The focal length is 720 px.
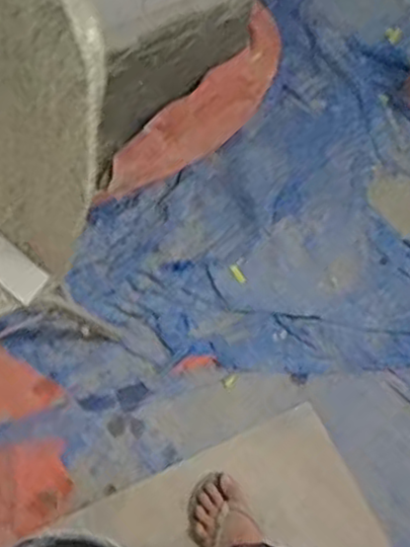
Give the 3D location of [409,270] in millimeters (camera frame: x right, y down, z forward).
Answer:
(444, -5, 1574)

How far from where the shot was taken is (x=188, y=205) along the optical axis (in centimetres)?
159.3

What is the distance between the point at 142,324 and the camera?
4.899ft

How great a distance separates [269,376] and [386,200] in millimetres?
494

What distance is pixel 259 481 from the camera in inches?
53.28

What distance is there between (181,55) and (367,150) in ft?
1.60

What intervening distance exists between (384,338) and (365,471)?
0.925 ft

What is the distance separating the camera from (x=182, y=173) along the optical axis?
5.301 feet

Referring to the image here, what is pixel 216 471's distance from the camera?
1342 millimetres

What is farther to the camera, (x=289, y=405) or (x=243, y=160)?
(x=243, y=160)

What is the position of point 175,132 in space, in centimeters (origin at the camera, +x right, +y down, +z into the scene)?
(-6.5, -30.7, 161.3)

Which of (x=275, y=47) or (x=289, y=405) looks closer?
(x=289, y=405)

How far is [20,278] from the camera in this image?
110.0 cm

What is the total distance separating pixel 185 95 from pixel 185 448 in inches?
28.96

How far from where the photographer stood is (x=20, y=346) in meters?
1.45

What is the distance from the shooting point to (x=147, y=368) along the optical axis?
1.46m

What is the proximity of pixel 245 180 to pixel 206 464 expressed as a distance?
640 mm

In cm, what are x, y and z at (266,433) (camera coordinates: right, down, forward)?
(12.0, 31.6, 139.9)

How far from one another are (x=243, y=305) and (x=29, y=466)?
539 millimetres

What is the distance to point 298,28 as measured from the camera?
174.1cm
